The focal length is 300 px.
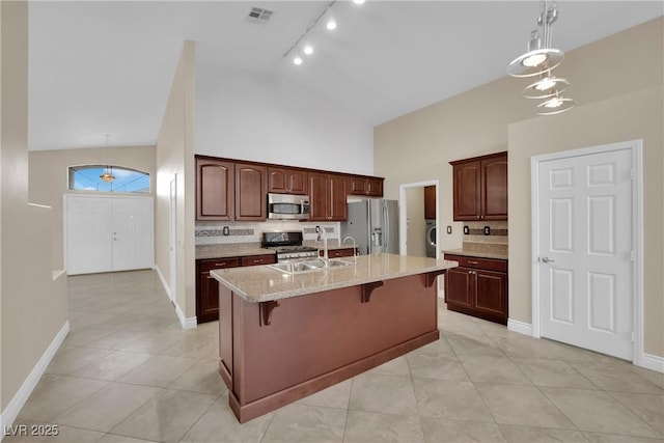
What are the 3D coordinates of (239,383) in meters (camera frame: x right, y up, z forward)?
(-0.64, -1.11, 2.05)

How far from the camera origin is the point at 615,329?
9.25 ft

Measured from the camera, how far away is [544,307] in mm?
3320

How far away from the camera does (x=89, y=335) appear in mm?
3430

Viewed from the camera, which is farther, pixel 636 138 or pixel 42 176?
pixel 42 176

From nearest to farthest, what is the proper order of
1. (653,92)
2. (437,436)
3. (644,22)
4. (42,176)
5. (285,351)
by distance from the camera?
(437,436), (285,351), (653,92), (644,22), (42,176)

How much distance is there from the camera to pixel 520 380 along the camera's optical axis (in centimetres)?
247

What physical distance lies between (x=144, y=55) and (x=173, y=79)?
2.63 feet

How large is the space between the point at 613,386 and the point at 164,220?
6.89m

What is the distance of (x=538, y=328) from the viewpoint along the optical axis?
3.35 metres

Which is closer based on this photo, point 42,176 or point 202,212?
point 202,212

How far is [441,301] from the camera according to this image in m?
4.93

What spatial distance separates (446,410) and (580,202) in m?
2.47

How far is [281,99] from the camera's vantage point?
5289 millimetres

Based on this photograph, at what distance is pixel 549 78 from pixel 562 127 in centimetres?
114

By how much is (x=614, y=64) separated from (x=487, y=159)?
1543 mm

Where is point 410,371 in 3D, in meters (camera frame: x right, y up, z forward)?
(0.69, -1.32, 2.62)

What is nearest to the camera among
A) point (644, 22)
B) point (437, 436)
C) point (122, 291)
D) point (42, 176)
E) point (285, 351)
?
point (437, 436)

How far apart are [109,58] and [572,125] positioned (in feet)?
17.5

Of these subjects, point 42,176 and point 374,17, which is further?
point 42,176

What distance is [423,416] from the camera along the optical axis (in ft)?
6.65

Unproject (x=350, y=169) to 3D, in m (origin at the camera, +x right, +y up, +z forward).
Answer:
(0.37, 1.05, 6.07)

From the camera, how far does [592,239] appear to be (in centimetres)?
296
